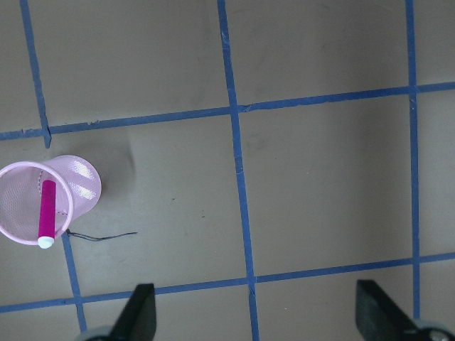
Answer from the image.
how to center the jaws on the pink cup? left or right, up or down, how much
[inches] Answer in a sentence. Before approaching the pink cup, the arm must first move 7.5 in left and 0.9 in up.
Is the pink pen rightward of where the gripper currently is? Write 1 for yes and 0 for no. 0
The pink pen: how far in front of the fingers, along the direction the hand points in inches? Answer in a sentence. Looking down the gripper's axis, the fingertips are behind the pink pen by 7.0 in.
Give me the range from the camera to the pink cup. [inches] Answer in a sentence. From where the picture was taken, the pink cup is about 15.2 in away.
